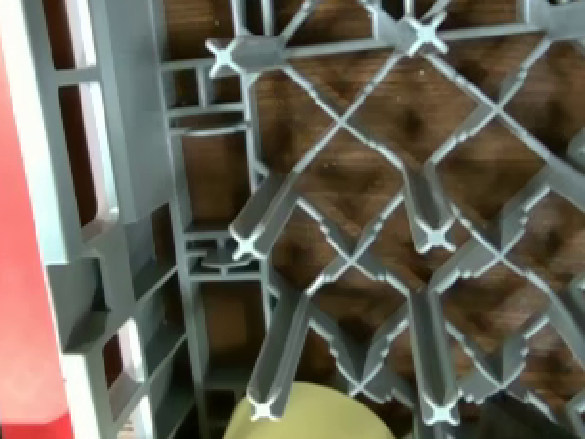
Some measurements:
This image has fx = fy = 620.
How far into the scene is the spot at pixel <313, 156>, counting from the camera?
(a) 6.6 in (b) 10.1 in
(b)

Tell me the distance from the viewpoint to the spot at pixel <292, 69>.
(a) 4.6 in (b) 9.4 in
(b)

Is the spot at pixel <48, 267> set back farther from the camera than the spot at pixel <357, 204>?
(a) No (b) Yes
(a)

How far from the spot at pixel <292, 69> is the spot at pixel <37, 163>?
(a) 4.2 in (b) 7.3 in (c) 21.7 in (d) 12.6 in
(a)

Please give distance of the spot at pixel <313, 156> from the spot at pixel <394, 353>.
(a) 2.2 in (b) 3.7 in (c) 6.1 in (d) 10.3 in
(b)

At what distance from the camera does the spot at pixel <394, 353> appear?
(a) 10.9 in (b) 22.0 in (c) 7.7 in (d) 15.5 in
(a)

